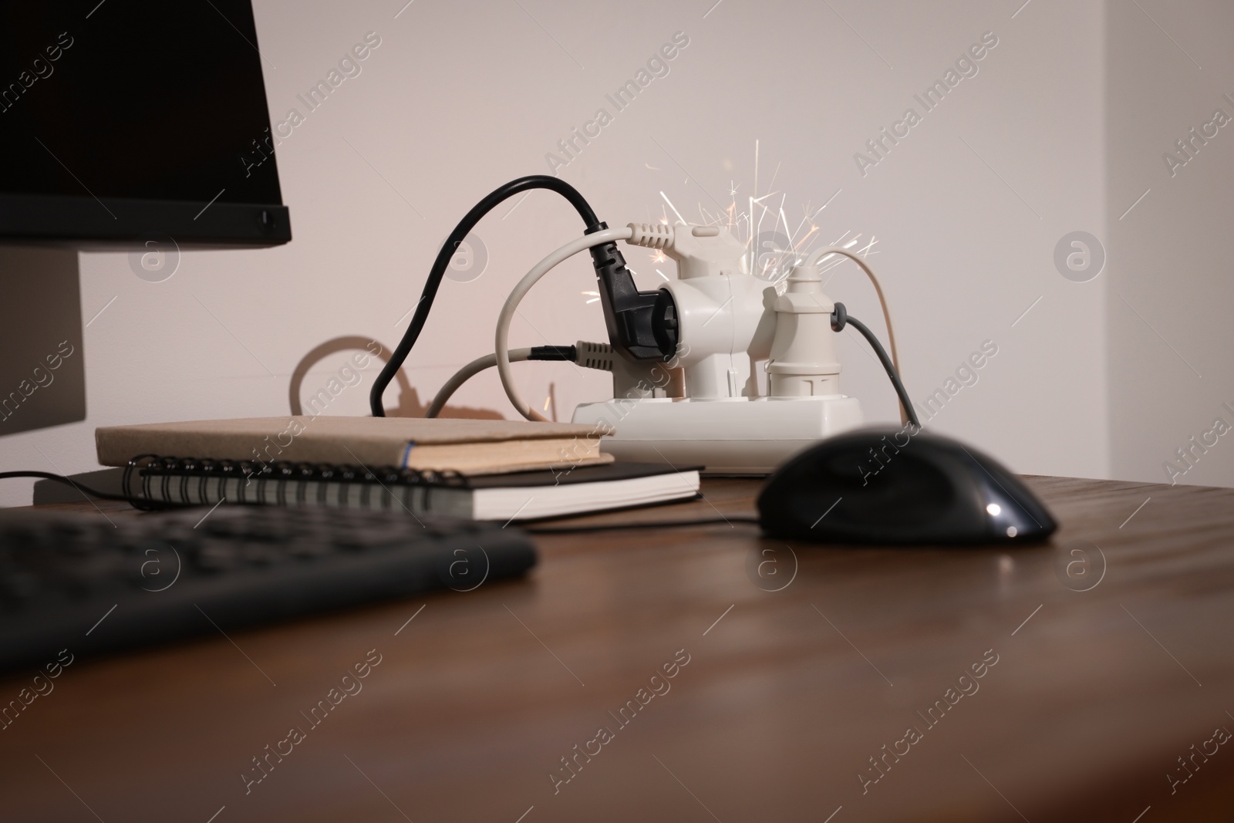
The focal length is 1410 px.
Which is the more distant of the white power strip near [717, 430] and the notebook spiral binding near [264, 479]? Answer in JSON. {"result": "white power strip"}
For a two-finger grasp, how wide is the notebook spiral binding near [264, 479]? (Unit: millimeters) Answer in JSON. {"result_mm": 16}
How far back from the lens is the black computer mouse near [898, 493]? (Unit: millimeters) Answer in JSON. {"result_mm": 494}
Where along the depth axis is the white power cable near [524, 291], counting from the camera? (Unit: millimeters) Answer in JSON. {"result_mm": 769}
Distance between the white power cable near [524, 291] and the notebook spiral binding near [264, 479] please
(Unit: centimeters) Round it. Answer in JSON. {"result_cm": 25}
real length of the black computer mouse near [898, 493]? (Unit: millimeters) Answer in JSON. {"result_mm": 101}
